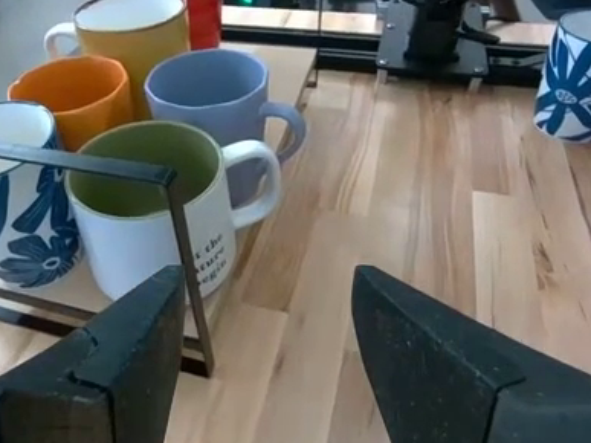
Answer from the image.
TCP correction for the blue-grey mug located at (208, 83) (centimeters):
left by 3 and up by 1
depth reading for the blue-grey mug located at (208, 83) (centimeters):
39
fingertip-to-orange mug located at (77, 84) distance (centimeters):
33
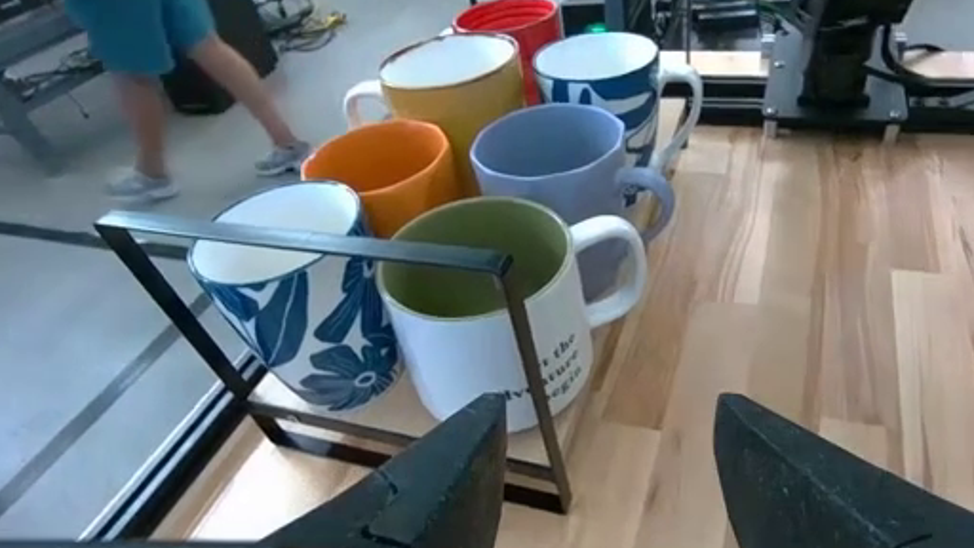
TCP correction for the blue-grey mug located at (548, 155) (centimeters):
left by 2 and up by 2
depth reading for the blue-grey mug located at (548, 155) (centimeters):
38
fingertip-to-orange mug located at (389, 158) distance (centimeters):
33
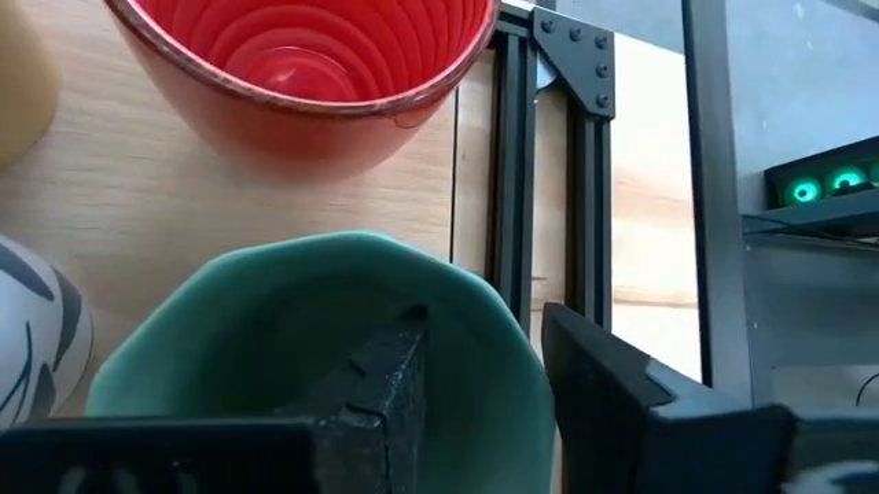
TCP correction for the red mug located at (306, 83) (centimeters):
left by 7 and up by 6
depth reading for the red mug located at (306, 83) (centimeters):
18
